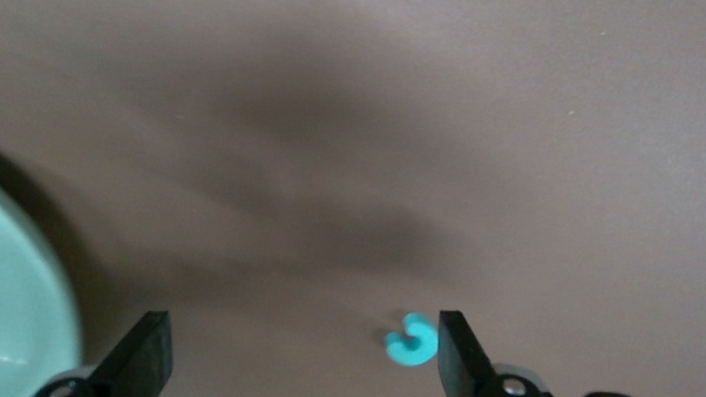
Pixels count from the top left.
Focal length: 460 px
What distance lies between the plate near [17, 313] and the tips of the gripper (m)? approximately 0.140 m
